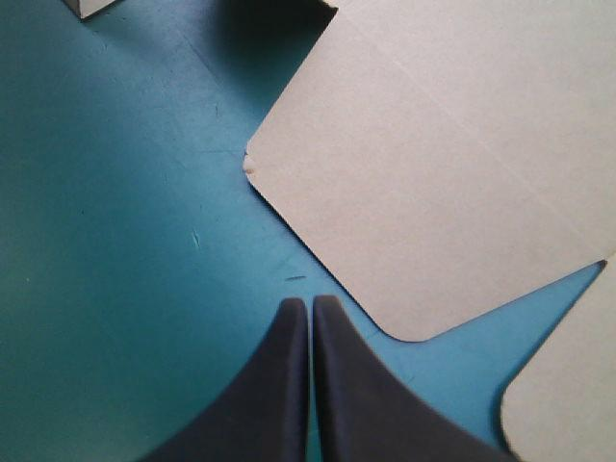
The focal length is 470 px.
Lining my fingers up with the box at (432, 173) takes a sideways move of 6 centimetres to the right.
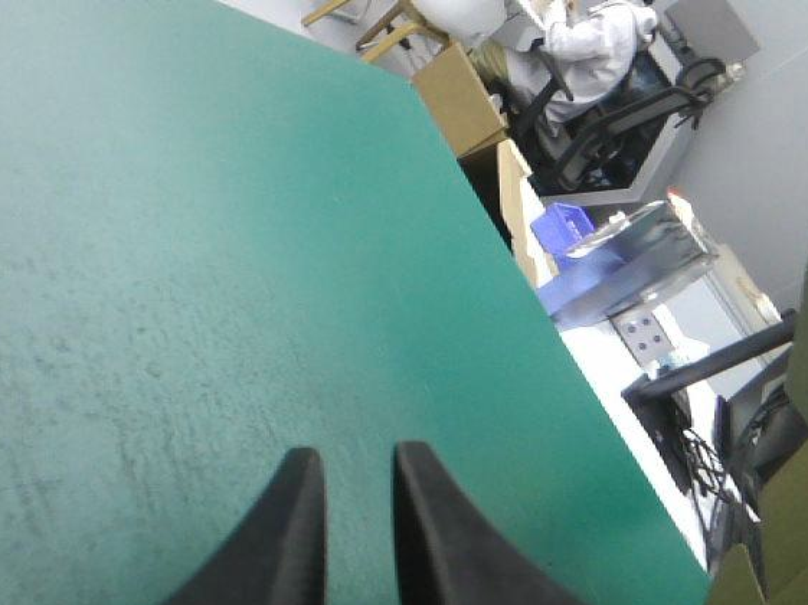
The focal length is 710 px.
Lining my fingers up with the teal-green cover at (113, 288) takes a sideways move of 13 centimetres to the left.
